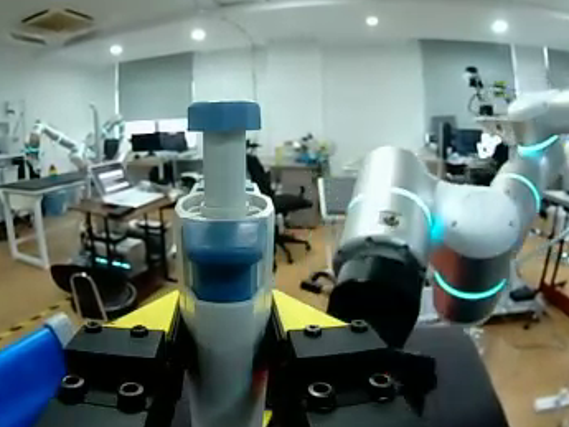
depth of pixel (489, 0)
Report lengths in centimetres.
289.2
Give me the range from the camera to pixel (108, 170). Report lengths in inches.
82.7
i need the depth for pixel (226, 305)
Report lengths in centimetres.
9.0
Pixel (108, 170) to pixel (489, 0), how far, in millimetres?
4149
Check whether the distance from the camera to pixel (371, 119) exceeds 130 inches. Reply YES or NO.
YES
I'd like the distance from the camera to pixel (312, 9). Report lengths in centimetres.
346.4
